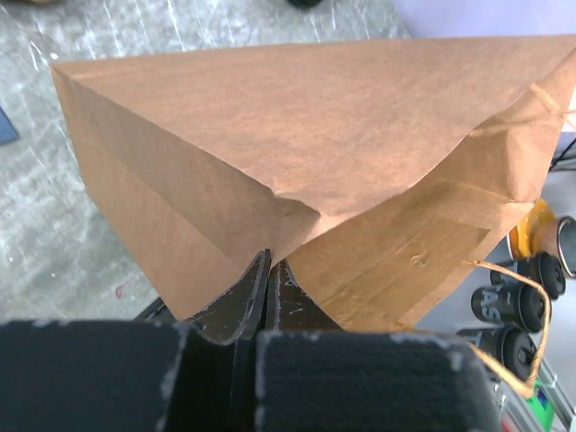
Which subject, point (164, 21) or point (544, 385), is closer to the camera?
point (164, 21)

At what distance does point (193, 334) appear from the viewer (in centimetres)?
3.9

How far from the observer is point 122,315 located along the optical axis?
355 mm

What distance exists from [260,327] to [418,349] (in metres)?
0.052

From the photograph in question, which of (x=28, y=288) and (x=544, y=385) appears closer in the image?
(x=28, y=288)

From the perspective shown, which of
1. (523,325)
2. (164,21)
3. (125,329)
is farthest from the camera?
(523,325)

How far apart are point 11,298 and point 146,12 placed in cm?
33.9

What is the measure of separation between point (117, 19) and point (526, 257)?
0.749 meters

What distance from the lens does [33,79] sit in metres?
0.346

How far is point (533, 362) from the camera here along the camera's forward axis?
549 millimetres

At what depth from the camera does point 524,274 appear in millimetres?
642

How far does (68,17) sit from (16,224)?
223mm

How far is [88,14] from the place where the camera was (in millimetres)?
384

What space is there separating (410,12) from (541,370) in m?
0.769

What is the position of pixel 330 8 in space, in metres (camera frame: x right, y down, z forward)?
(0.070, -0.343, 0.593)

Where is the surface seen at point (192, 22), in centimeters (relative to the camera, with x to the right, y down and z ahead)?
(-12.1, -24.4, 45.0)

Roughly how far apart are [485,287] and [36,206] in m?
0.695

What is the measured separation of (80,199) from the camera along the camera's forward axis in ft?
1.155

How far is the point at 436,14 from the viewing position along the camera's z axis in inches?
27.42

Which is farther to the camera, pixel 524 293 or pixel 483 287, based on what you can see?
pixel 483 287

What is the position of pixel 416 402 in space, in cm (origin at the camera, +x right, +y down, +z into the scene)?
(1.1, 1.5, 3.0)

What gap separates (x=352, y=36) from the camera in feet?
2.008

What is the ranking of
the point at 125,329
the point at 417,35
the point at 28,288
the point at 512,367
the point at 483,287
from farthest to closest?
1. the point at 417,35
2. the point at 483,287
3. the point at 512,367
4. the point at 28,288
5. the point at 125,329
